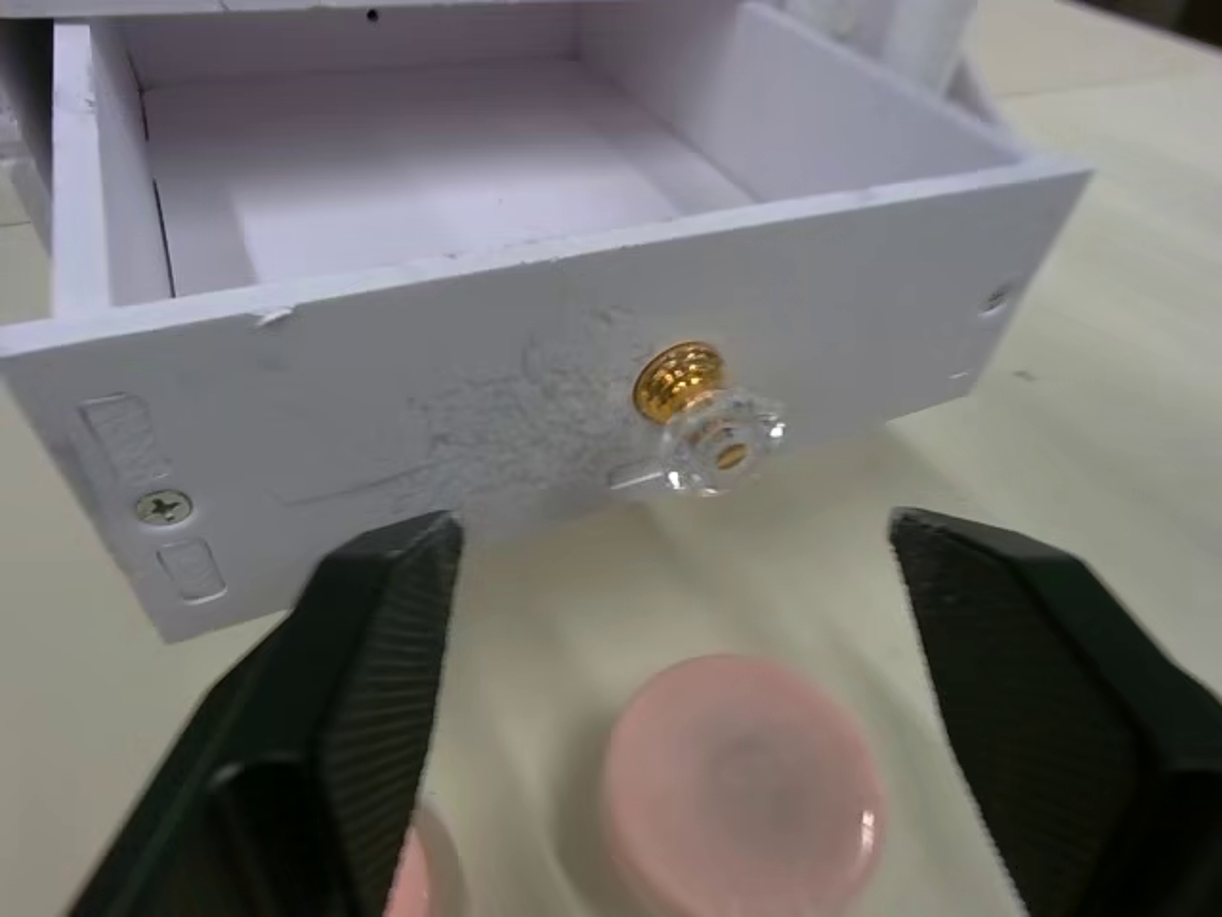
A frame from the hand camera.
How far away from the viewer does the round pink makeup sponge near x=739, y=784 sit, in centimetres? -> 14.4 centimetres
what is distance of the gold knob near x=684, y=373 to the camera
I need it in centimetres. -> 11.6 centimetres
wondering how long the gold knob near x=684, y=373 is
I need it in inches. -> 0.6 inches
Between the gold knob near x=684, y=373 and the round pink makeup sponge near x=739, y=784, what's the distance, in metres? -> 0.082 metres
